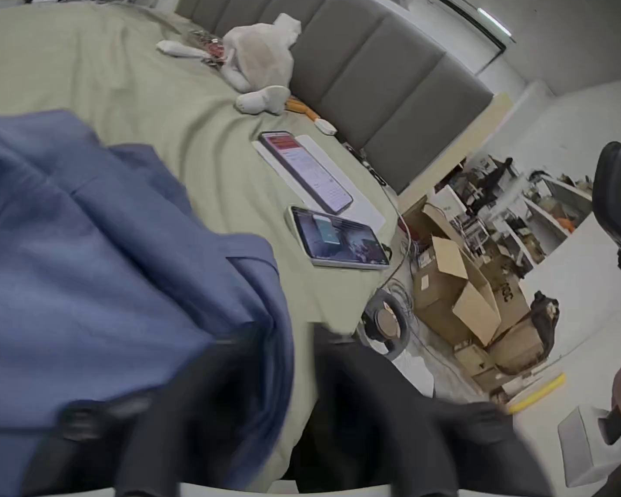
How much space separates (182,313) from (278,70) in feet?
1.561

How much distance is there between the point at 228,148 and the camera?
0.875 feet

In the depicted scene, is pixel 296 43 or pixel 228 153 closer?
pixel 228 153

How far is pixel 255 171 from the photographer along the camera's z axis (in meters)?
0.272

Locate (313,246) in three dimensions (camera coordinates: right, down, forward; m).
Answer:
(0.003, -0.002, 0.247)

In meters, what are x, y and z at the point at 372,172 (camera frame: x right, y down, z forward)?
(0.150, -0.176, 0.557)

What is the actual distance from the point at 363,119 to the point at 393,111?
7.9 cm

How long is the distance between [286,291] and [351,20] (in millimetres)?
644

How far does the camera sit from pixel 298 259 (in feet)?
0.754

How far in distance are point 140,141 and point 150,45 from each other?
36.0cm

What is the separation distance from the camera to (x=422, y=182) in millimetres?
569

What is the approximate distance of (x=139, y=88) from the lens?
0.221 metres

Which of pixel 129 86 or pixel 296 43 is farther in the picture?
pixel 296 43

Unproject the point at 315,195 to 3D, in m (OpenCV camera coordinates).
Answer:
(0.008, -0.071, 0.323)

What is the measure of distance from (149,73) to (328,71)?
43.5 centimetres

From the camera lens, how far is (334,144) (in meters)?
0.518

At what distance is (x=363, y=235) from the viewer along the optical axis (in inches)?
12.90

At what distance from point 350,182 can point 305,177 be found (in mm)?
115

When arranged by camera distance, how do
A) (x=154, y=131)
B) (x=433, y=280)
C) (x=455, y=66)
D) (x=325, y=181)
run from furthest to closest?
(x=433, y=280) → (x=455, y=66) → (x=325, y=181) → (x=154, y=131)

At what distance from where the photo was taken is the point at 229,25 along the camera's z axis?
527 mm

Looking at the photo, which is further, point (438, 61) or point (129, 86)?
point (438, 61)

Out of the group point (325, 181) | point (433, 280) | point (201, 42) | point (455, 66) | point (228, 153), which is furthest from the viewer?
point (433, 280)

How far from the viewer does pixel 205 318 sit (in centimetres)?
10.5
